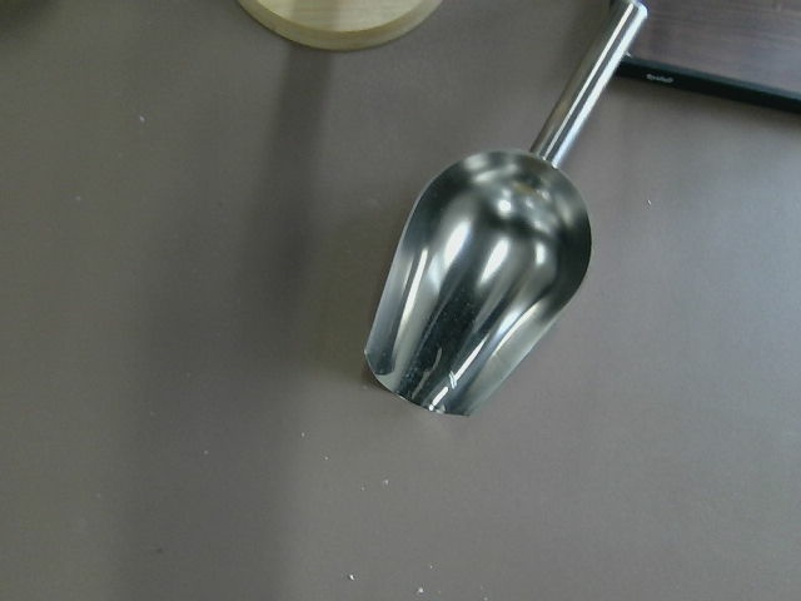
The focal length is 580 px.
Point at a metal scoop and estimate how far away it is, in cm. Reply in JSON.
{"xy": [491, 262], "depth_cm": 31.4}
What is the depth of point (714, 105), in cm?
35.5
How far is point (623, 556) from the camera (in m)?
0.34
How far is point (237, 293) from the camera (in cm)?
32.8
